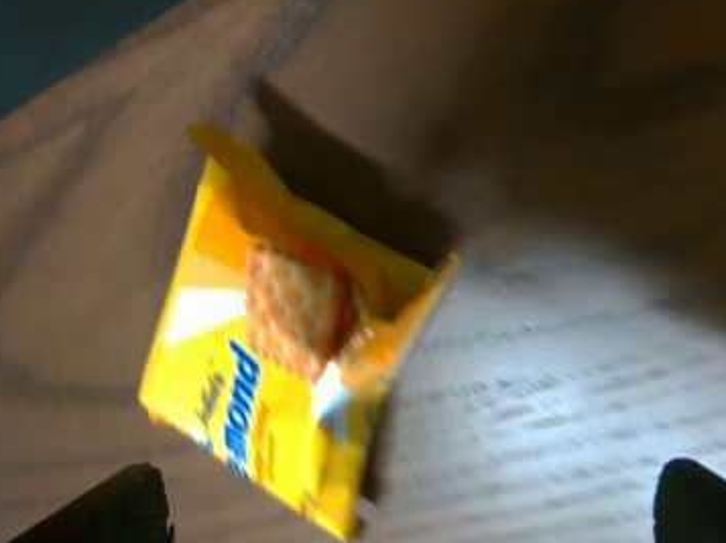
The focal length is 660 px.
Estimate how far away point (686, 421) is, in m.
0.125
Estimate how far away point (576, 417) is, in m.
0.133
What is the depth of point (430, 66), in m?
0.128
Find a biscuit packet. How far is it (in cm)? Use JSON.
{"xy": [297, 304], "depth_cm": 11.7}
